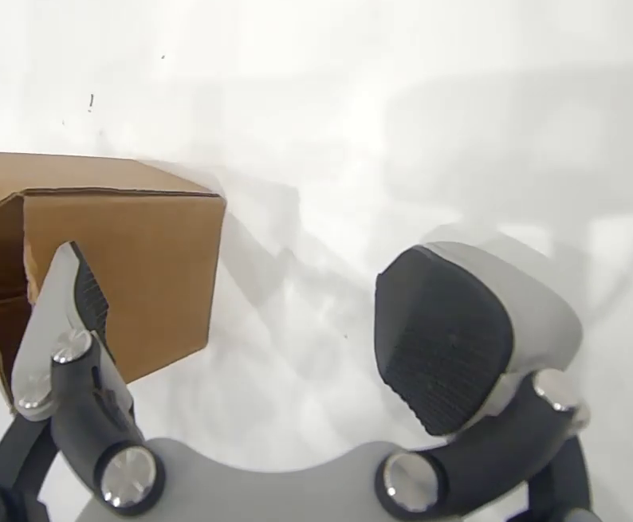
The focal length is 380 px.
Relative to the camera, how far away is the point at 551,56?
0.328 feet

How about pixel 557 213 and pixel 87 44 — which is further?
pixel 87 44

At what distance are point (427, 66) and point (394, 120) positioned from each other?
0.059 feet

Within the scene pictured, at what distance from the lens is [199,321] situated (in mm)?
169

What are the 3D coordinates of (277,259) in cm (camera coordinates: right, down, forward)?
(-1.4, -0.1, 15.3)

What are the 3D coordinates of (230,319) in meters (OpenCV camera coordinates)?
(-0.036, 0.026, 0.171)

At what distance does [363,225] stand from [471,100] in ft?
0.159

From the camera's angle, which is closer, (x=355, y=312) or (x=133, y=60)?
(x=355, y=312)

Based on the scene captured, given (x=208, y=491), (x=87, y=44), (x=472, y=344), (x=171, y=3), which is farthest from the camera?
(x=87, y=44)

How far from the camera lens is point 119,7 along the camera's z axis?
186 mm

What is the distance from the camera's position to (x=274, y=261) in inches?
6.07

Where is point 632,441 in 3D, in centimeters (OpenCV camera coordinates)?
(7.9, 4.5, 10.6)

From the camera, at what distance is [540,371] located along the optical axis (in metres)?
0.086

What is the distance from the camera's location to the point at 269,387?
0.165m

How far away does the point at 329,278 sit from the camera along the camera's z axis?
0.468 feet

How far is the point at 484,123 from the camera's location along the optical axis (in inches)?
4.35

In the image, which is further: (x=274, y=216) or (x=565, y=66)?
(x=274, y=216)

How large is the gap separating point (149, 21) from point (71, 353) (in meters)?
0.177

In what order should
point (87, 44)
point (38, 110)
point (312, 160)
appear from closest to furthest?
point (312, 160), point (87, 44), point (38, 110)

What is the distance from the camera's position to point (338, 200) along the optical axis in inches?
5.35

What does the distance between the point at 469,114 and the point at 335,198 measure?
0.048m

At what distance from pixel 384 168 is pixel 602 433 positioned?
0.299ft
